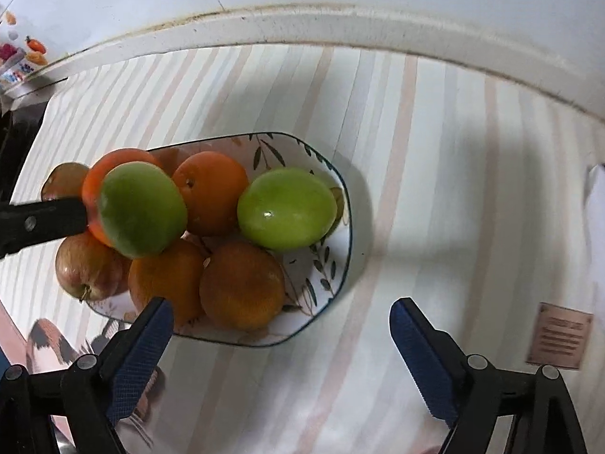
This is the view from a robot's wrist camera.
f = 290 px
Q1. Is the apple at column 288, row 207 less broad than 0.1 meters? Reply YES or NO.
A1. YES.

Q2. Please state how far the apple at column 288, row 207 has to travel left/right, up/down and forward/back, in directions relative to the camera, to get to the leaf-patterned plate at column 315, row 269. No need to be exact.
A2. 0.02 meters to the right, then 0.04 meters down, then 0.03 meters forward.

